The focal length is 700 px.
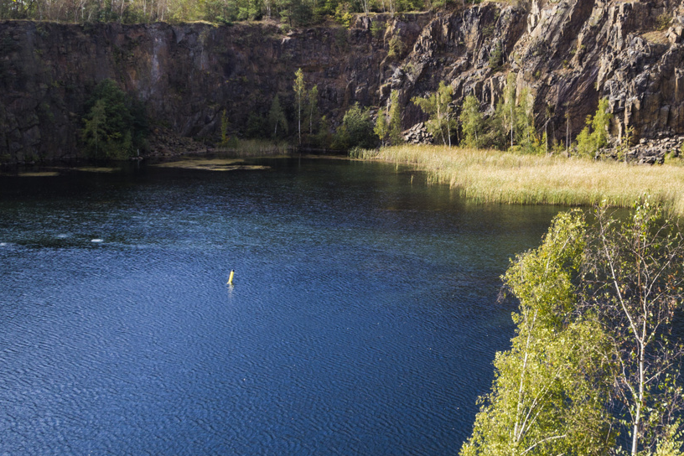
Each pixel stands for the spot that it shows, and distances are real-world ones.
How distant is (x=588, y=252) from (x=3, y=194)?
203ft

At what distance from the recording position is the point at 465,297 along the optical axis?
3669 cm

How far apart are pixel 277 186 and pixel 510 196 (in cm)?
2542

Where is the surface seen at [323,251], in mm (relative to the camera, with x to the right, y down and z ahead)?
(-995, 1558, 48412)

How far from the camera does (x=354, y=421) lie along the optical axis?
81.7 feet

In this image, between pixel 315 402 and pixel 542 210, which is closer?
pixel 315 402

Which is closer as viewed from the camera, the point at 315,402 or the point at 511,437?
the point at 511,437

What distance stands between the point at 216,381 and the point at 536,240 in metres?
25.8

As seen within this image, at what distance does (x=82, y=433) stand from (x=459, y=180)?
54658mm

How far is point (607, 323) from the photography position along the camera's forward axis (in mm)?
21253

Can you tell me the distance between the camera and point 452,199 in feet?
215

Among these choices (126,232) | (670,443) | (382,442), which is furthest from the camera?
(126,232)

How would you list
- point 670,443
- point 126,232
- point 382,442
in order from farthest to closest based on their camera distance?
point 126,232, point 382,442, point 670,443

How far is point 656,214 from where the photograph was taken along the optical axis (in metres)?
17.1

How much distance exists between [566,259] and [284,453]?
11.1 metres

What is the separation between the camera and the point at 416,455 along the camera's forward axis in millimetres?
22462

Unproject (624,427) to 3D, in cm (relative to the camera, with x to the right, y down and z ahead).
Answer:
(925, 654, 2189)

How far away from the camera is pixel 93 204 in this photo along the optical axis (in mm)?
66472

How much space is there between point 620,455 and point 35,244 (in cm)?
4219

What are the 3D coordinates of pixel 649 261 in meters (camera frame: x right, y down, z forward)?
(8.10, 0.88, 17.49)

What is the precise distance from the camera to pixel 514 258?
39.8m

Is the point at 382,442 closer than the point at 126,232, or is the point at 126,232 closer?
the point at 382,442

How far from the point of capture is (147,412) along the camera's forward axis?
2656cm
